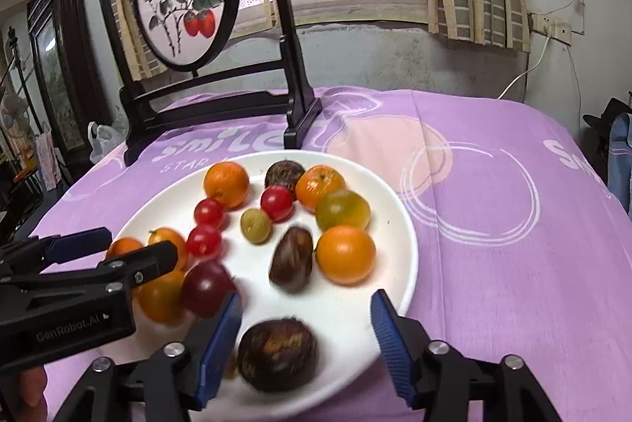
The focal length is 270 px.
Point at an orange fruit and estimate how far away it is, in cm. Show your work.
Position in the image: (344, 248)
Endpoints: (315, 255), (375, 255)
Apparent span = 375 - 315 = 60 px
Actual span: about 3.7 cm
Distance = focal length * actual span / apparent span = 270 * 3.7 / 60 = 16.6 cm
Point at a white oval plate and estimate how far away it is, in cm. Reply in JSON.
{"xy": [337, 314], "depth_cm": 16.2}
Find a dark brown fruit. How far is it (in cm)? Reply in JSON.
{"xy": [278, 352], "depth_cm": 12.0}
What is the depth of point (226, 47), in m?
0.851
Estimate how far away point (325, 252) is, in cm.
16.6
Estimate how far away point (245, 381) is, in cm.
12.0
